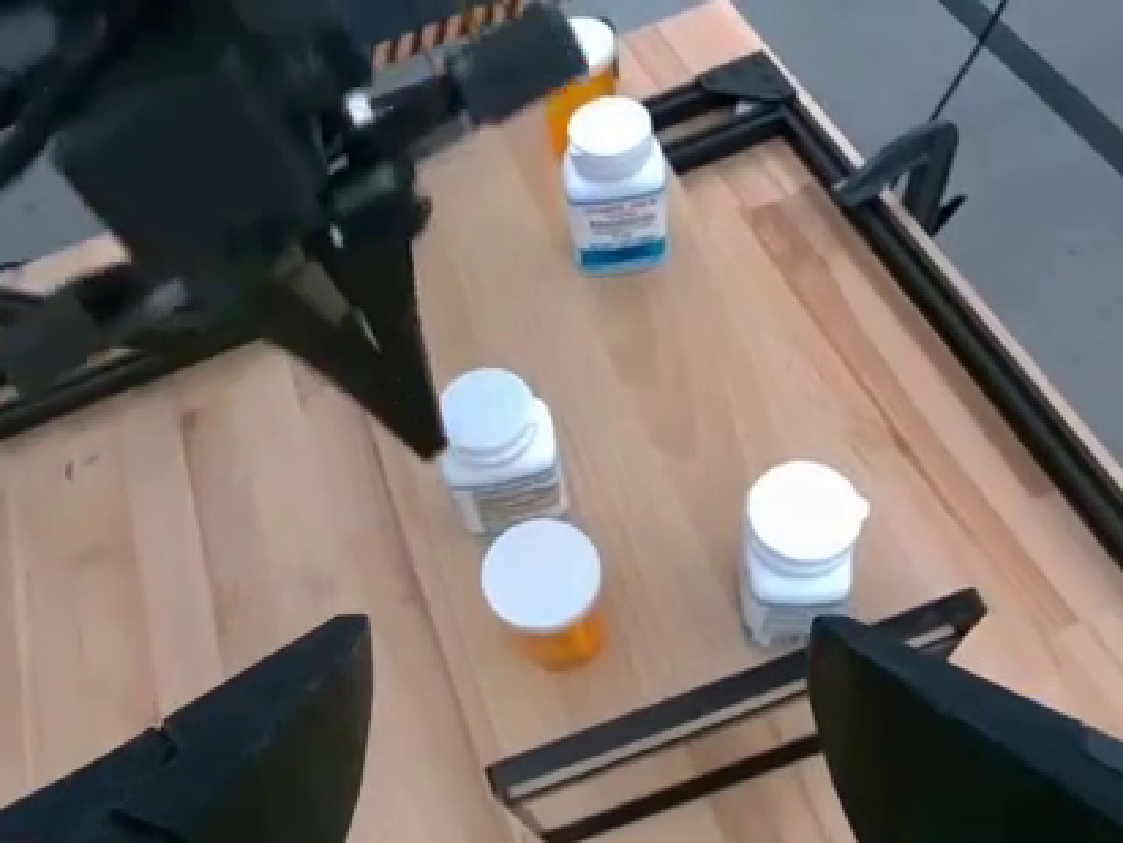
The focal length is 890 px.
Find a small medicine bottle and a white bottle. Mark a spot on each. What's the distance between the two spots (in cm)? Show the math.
Small medicine bottle: pixel (805, 503), depth ~ 31.4 cm
White bottle: pixel (617, 167), depth ~ 41.8 cm
Difference across the image ~ 16.7 cm
Depth difference = 41.8 - 31.4 = 10.4 cm
Straight-line distance = sqrt(difference across the image**2 + depth difference**2) = sqrt(16.7**2 + 10.4**2) = 19.7 cm
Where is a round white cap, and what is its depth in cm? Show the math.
Pixel: (543, 563)
Opposite edges: (483, 575), (601, 575)
Size in the image = 601 - 483 = 118 px
True size ~ 4.4 cm
Distance = focal length * true size / size in the image = 890 * 4.4 / 118 = 33.2 cm
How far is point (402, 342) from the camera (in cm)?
26.8
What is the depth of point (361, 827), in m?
0.513
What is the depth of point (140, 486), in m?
0.652
